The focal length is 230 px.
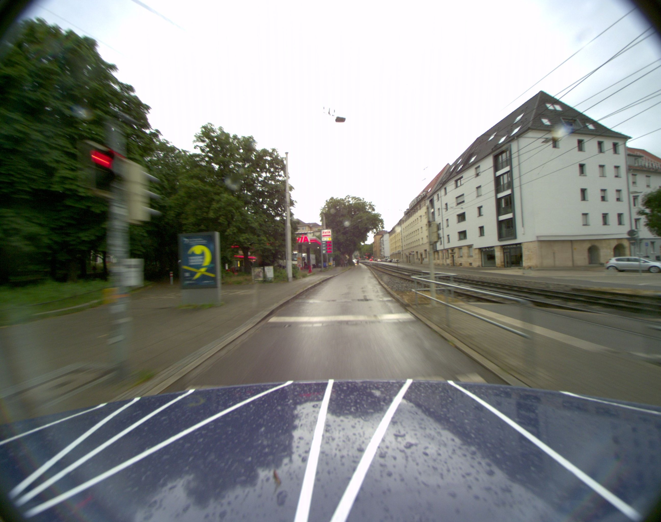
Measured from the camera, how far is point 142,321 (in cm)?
682

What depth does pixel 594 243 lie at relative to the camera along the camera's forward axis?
1150 inches

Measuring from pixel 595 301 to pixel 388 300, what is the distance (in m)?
7.67

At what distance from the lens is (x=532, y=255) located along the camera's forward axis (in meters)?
27.4

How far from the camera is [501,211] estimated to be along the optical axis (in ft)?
104

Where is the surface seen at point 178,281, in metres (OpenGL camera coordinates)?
(-5.31, -0.60, -8.06)

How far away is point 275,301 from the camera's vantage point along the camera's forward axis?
30.3 ft

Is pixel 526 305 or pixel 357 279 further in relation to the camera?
pixel 357 279

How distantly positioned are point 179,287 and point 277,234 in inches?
532

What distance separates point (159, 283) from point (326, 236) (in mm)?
23411

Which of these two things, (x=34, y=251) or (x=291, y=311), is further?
(x=34, y=251)

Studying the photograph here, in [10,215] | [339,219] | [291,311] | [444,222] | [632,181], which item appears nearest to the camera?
[291,311]

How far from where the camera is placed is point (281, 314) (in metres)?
7.62

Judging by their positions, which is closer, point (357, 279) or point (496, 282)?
point (496, 282)

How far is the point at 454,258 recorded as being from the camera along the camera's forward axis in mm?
43799

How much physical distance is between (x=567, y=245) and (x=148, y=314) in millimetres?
40659

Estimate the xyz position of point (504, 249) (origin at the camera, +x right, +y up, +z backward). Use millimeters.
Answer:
(23778, 2005, -32015)

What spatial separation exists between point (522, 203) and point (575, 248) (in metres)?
13.2

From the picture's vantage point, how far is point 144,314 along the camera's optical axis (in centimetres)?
776

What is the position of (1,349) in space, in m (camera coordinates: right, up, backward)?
(-6.78, -1.76, -4.77)

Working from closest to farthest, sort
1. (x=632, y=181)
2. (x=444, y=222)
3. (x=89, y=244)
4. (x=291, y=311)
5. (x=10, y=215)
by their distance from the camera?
(x=291, y=311) → (x=10, y=215) → (x=89, y=244) → (x=632, y=181) → (x=444, y=222)

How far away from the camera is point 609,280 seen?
1733cm

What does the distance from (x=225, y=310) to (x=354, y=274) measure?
72.5 feet
